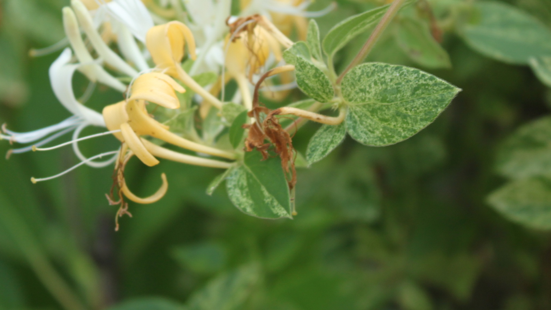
how wide the stamen at (73, 141) is? Report lengths in meters. Just the number. 0.001
Distance of the flower cluster at (189, 41) from the lens? Report lengths in meters. Just the number. 0.264
Please give distance of the stamen at (73, 141) from the flower cluster at (189, 41). Report lengths in meters. Just the number. 0.041
